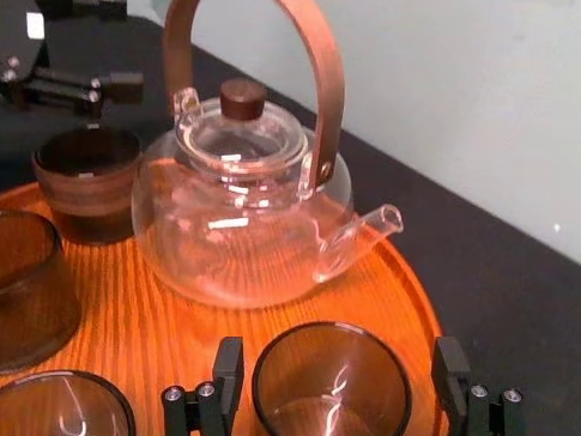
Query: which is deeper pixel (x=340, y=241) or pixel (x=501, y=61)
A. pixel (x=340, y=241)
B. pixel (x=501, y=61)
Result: B.
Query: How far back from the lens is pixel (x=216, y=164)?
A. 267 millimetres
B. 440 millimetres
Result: A.
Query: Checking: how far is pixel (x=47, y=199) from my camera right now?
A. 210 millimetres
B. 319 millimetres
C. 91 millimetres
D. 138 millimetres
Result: B.
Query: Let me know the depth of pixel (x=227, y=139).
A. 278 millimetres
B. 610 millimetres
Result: A.
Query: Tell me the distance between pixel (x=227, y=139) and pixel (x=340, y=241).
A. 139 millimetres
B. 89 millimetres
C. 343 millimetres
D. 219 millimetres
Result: B.
